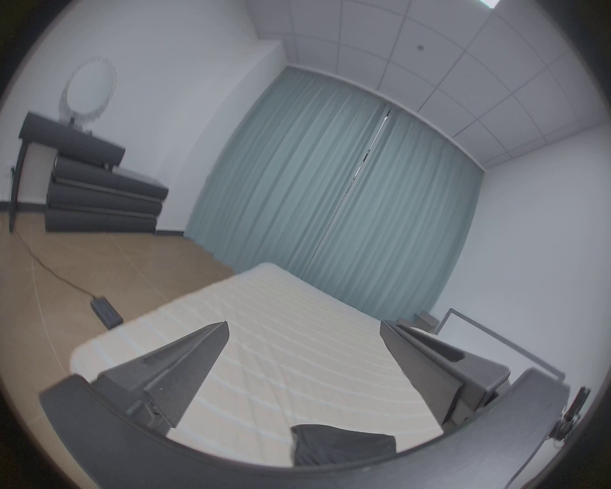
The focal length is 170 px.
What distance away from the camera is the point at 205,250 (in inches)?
75.94

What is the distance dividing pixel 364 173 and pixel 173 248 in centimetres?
228.9

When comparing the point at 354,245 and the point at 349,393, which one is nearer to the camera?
the point at 349,393

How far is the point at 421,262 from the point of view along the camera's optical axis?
5.598 ft

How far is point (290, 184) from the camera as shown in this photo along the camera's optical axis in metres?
1.783

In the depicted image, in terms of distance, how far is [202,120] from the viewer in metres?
1.357

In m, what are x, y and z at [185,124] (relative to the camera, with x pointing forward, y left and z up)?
(1.369, 1.373, 1.379)

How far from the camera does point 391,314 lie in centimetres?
176.4

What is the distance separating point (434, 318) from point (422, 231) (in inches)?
42.04

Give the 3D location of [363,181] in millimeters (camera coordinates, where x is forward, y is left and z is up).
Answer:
(1717, -656, 704)

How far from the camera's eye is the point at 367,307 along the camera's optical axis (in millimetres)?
1781

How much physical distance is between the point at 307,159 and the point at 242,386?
1.965 metres

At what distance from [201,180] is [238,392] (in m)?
2.195

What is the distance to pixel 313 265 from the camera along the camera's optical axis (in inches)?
71.12

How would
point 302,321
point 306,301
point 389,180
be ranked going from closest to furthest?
point 302,321 → point 306,301 → point 389,180

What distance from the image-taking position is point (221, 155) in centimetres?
183.8

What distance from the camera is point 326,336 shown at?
2.511 feet

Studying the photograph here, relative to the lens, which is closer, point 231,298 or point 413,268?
point 231,298

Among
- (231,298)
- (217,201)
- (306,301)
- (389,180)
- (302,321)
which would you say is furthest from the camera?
(217,201)

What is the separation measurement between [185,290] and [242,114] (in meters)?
2.140

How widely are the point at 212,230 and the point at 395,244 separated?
7.162 feet

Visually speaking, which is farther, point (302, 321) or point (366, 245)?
point (366, 245)

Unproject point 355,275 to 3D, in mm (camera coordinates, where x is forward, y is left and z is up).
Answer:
(1777, -557, -336)
